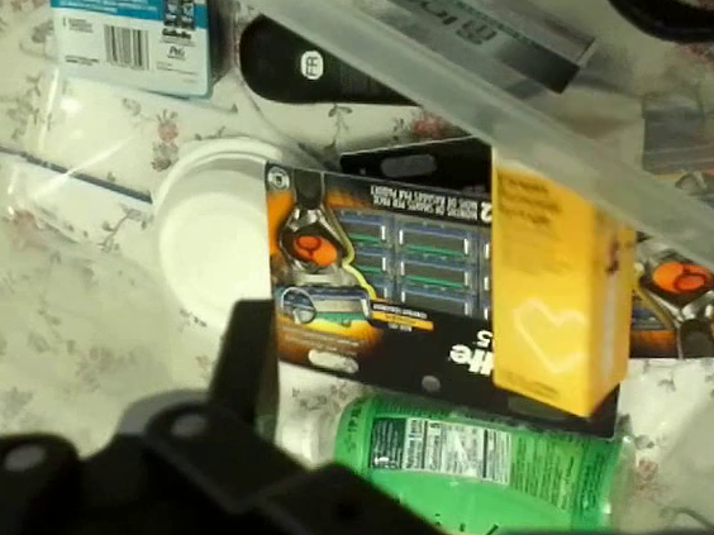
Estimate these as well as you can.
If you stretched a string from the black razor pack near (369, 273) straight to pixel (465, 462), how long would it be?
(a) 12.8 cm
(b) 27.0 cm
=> a
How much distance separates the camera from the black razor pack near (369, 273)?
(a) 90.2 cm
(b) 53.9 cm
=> b
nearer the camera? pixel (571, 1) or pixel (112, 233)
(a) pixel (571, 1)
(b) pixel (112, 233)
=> a
